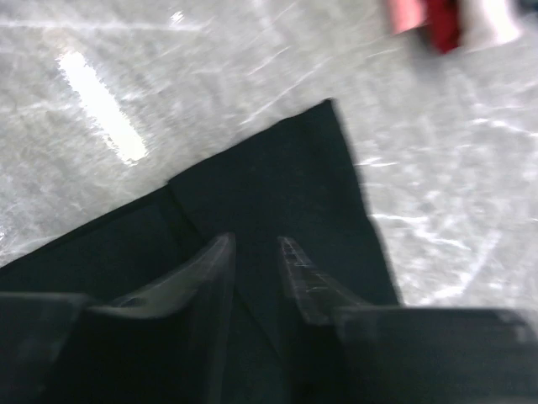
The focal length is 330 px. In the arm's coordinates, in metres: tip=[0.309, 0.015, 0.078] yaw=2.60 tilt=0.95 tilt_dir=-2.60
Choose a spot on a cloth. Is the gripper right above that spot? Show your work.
Cloth: at (287, 181)
Spot straight below the gripper: (204, 225)
Gap right in the image ≈ 0.060 m
Gap up in the image ≈ 0.028 m
Image right, in the arm's axes = (cos(yaw), sin(yaw)) = (cos(2.60), sin(2.60)) = (-0.857, 0.516)
Image up, in the arm's axes = (-sin(yaw), cos(yaw)) = (-0.516, -0.857)
Move = gap right × image right + gap up × image up = 0.060 × (-0.857, 0.516) + 0.028 × (-0.516, -0.857) = (-0.066, 0.007) m
Target = tip + move = (0.309, 0.015) + (-0.066, 0.007) = (0.243, 0.022) m
Length of the move = √((-0.066)² + 0.007²) = 0.066 m
Lined up (within 0.02 m)? 0.066 ≥ 0.02, so no
